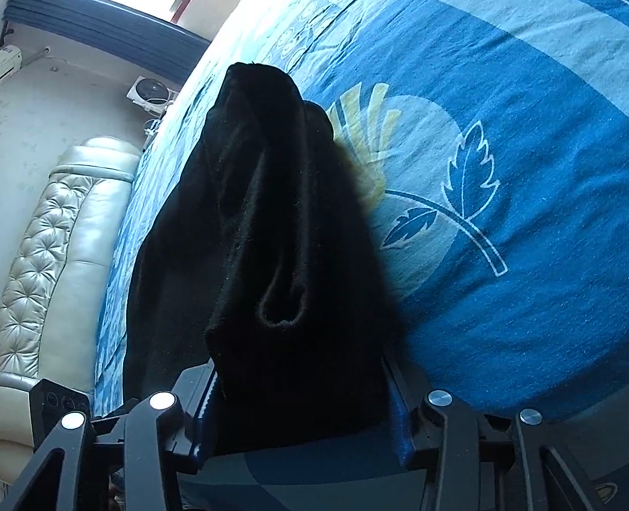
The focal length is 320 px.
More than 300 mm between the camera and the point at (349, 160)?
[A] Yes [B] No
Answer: B
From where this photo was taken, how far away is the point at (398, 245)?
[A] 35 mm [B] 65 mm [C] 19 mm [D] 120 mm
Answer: D
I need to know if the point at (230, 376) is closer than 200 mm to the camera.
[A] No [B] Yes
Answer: B
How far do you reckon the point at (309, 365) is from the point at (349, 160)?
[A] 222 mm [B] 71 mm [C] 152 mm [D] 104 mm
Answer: D
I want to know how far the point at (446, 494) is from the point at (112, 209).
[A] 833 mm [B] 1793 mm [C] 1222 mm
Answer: B
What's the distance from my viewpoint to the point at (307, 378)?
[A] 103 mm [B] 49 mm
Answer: A
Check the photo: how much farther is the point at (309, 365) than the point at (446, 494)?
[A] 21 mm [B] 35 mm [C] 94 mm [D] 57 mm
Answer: D
